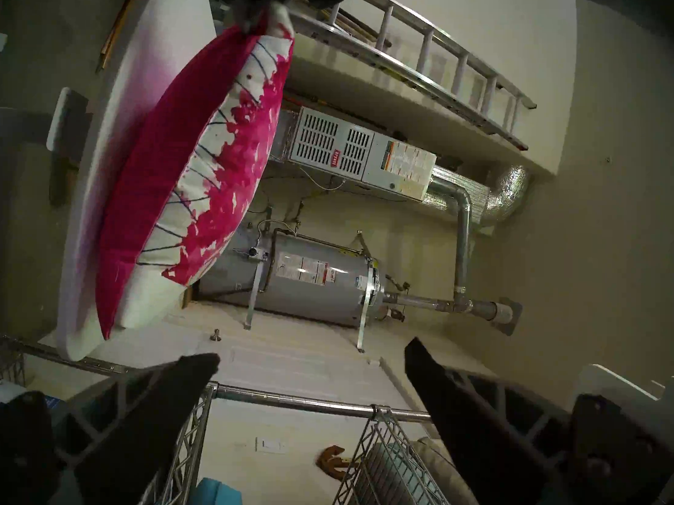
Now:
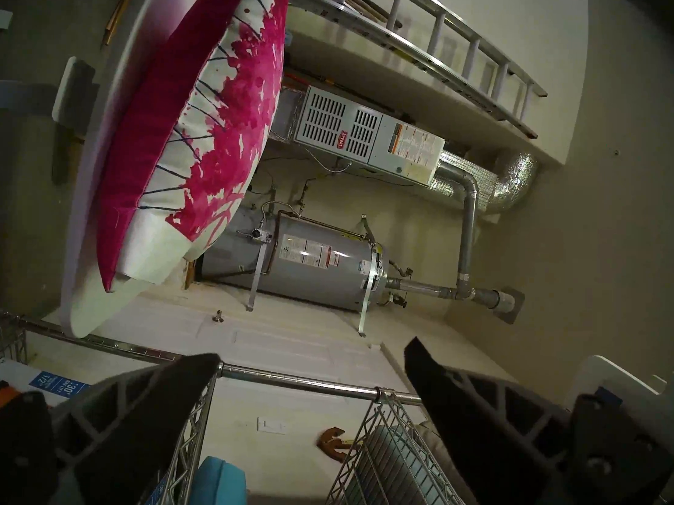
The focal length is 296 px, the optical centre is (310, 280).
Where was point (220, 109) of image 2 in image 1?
moved
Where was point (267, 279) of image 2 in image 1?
[264, 296]
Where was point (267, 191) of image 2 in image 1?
[263, 209]
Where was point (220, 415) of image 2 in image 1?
[218, 435]
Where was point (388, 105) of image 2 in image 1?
[380, 123]
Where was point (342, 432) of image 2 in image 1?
[341, 450]
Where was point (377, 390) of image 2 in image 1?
[373, 408]
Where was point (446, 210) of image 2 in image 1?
[441, 223]
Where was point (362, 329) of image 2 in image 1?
[361, 345]
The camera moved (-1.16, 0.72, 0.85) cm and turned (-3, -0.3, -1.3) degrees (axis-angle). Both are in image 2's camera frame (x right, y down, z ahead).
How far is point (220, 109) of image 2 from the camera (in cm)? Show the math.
In image 1: it moved, so can't triangulate
Depth by eye ≈ 30.9 cm
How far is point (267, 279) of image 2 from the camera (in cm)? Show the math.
In image 1: (264, 296)
Lens distortion: small
With the camera's turn undone = (264, 296) rotated by (3, 0.3, 1.3) degrees = (265, 279)
Shift in x = 265 − 267 = -2 px, too small to triangulate
Depth by eye ≈ 220.3 cm
